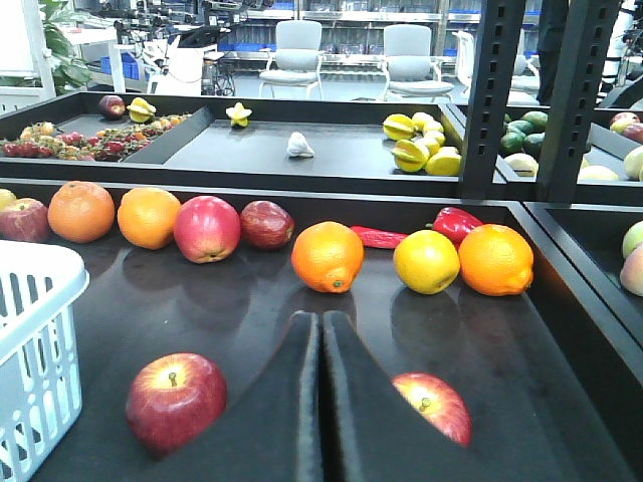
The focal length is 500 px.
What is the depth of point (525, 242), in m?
0.629
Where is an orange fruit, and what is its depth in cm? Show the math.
Position in the image: (327, 256)
Edges: (296, 241), (358, 272)
Apparent span = √((358 - 296)² + (272 - 241)²) = 69 px
Physical span ≈ 8.8 cm
Distance = focal length × physical span / apparent span = 500 × 8.8 / 69 = 63.8 cm
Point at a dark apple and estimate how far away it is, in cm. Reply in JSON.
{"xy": [177, 397], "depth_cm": 38.2}
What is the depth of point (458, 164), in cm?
102.7
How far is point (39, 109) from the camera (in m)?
1.365
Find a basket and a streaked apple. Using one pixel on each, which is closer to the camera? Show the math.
Basket: pixel (43, 276), depth ≈ 42.6 cm
Streaked apple: pixel (208, 223), depth ≈ 67.7 cm
Comparison: 42.6 < 67.7
Closer to the camera: basket
